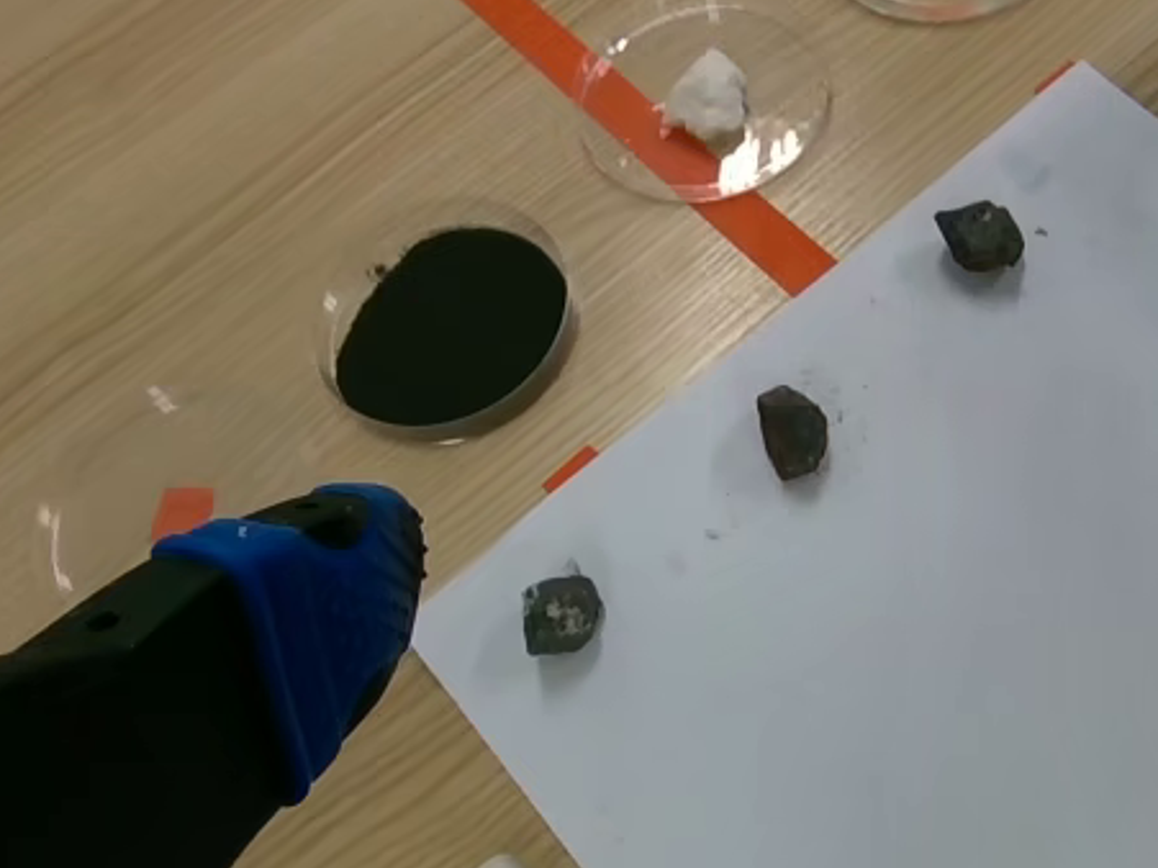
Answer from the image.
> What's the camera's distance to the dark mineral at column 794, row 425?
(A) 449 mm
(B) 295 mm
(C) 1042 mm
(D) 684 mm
B
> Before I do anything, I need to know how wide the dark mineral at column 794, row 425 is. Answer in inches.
0.7 in
